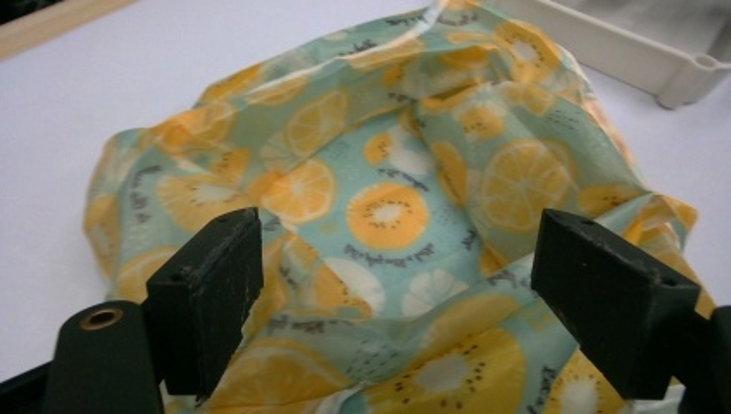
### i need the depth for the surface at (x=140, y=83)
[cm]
~28.4 centimeters

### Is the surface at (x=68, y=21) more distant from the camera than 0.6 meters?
no

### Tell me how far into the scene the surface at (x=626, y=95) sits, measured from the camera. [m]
~0.284 meters

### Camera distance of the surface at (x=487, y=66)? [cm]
~22.2 centimeters

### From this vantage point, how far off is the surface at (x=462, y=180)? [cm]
~21.2 centimeters

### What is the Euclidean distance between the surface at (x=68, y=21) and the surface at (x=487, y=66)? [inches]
~13.8 inches

